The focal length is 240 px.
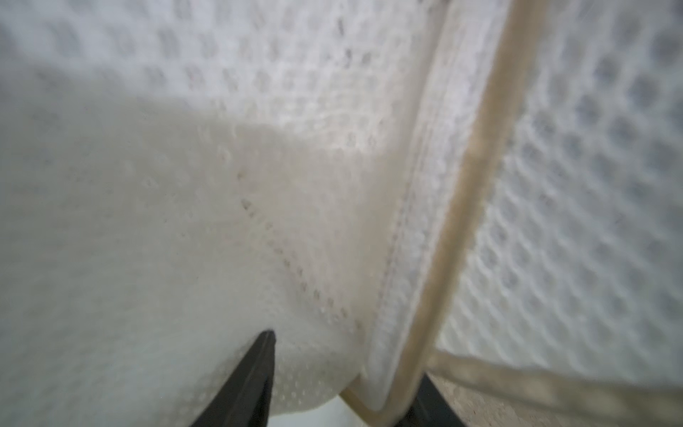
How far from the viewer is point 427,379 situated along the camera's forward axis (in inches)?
2.66

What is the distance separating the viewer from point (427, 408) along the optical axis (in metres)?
0.059

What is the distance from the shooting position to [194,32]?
0.183ft

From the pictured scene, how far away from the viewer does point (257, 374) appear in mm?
72

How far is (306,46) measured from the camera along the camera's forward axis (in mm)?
63
